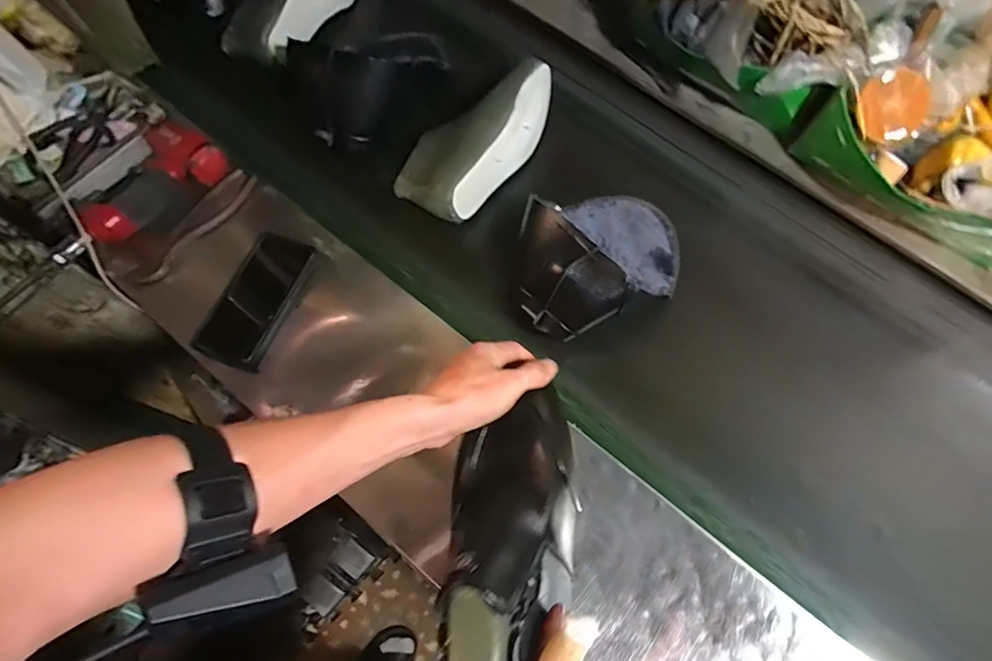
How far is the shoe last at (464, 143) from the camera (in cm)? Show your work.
Edges: (549, 66), (414, 204)
Physical span ≈ 26.2 cm
Span in the image = √((549 - 414)² + (204 - 66)²) = 193 px
Focal length ≈ 520 px
Depth = focal length × physical span / span in the image = 520 × 26.2 / 193 = 70.6 cm
